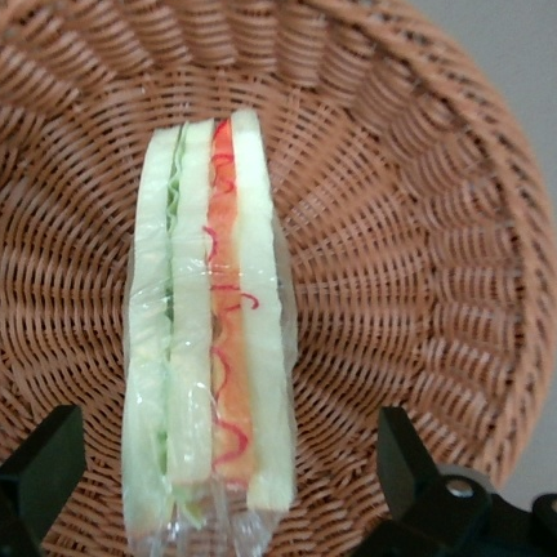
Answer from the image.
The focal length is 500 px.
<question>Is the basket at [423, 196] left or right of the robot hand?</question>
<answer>Right!</answer>
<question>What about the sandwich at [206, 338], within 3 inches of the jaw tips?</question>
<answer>yes</answer>
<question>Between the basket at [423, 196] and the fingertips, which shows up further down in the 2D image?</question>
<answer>The fingertips.</answer>
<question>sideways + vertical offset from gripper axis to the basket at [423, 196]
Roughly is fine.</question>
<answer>Right: 8 centimetres, then up: 7 centimetres.</answer>
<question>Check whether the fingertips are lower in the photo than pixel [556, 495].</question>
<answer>No.</answer>
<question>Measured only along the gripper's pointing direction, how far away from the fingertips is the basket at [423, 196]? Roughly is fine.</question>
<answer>About 8 centimetres.</answer>
